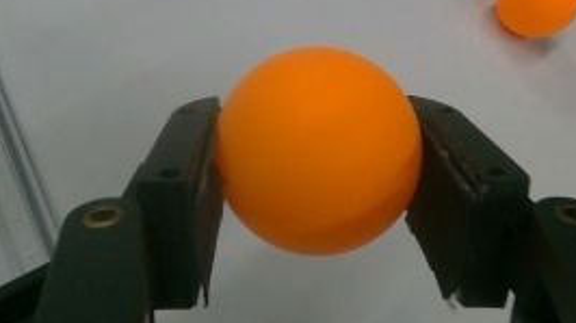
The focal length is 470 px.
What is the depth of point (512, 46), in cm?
25.2
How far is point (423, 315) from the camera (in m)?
0.172
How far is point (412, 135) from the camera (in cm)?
8.3
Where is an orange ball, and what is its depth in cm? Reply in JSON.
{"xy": [319, 150], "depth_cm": 7.1}
